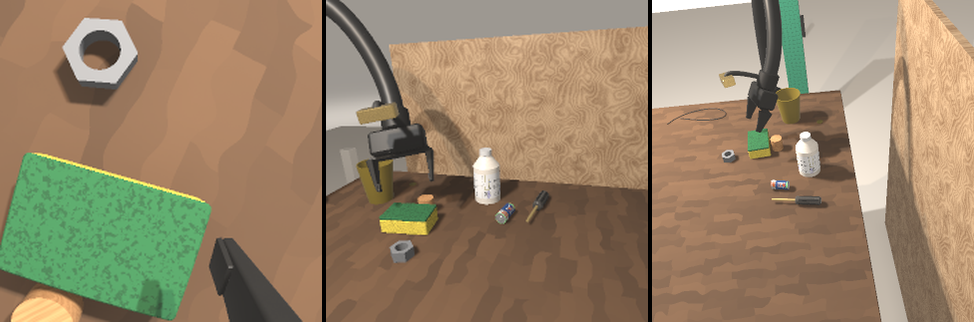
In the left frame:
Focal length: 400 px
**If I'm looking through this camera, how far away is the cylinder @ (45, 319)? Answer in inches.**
Estimated at 7.9 in.

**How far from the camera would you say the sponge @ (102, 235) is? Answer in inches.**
About 8.1 in.

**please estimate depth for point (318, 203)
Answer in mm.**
The depth is 254 mm.

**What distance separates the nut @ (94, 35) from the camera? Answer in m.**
Approximately 0.229 m.

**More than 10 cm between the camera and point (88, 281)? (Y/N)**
Y

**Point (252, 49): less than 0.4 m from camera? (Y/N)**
Y

